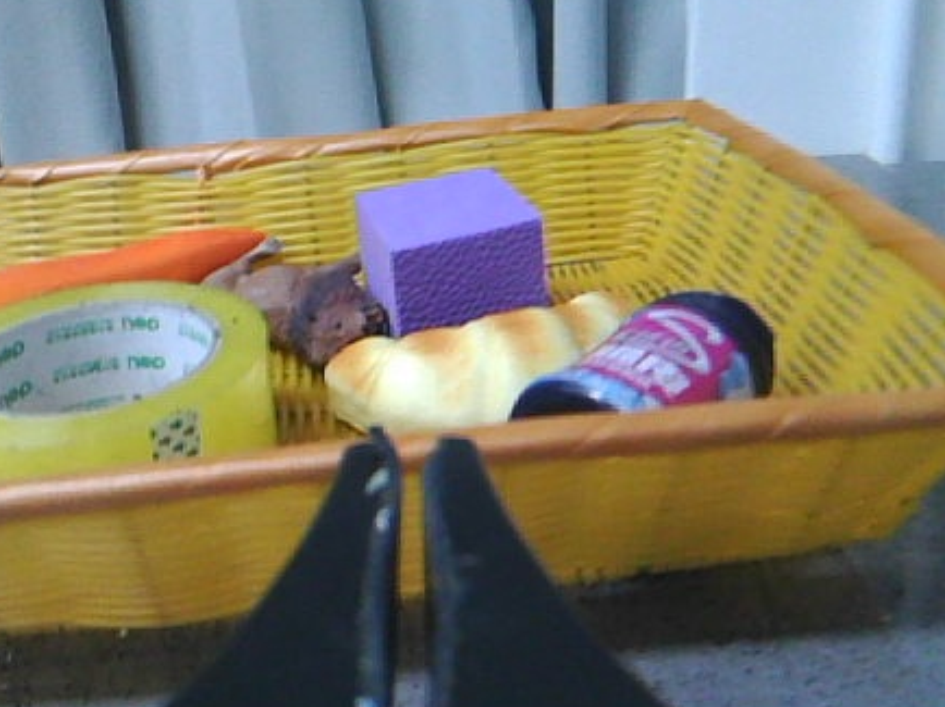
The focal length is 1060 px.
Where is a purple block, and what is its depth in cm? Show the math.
Position in the image: (449, 242)
Endpoints: (365, 266), (540, 232)
Apparent span = sqrt((540 - 365)^2 + (266 - 232)^2) = 178 px
Physical span ≈ 6.9 cm
Distance from the camera = focal length * physical span / apparent span = 1060 * 6.9 / 178 = 41.1 cm
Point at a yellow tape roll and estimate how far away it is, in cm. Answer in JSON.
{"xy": [96, 377], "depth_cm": 37.6}
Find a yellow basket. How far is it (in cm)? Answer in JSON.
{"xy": [915, 355], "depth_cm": 30.1}
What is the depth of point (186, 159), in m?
0.496
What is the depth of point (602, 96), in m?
0.661
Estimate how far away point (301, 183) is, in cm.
49.4
